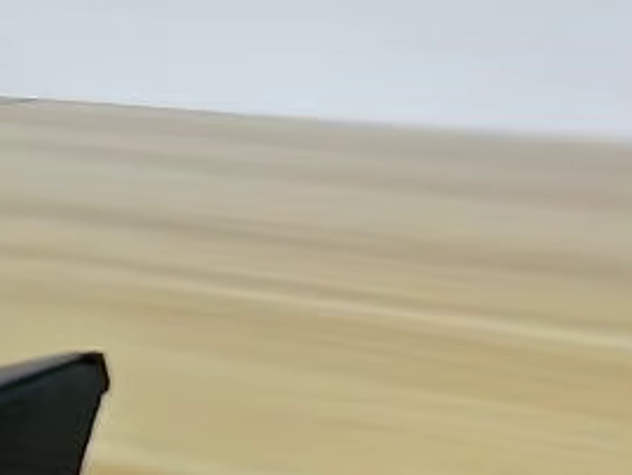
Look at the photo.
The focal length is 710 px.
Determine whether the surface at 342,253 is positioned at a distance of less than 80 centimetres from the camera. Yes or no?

yes

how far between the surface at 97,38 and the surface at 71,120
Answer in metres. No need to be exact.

The distance separating the surface at 97,38 and the surface at 71,120 is roughly 0.08 metres.

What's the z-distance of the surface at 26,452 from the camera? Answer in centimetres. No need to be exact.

The surface at 26,452 sits 8 centimetres from the camera.

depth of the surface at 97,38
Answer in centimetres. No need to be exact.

Along the camera's viewing axis, the surface at 97,38 is 68 centimetres out.

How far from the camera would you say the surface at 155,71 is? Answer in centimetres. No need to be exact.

The distance from the camera to the surface at 155,71 is 67 centimetres.

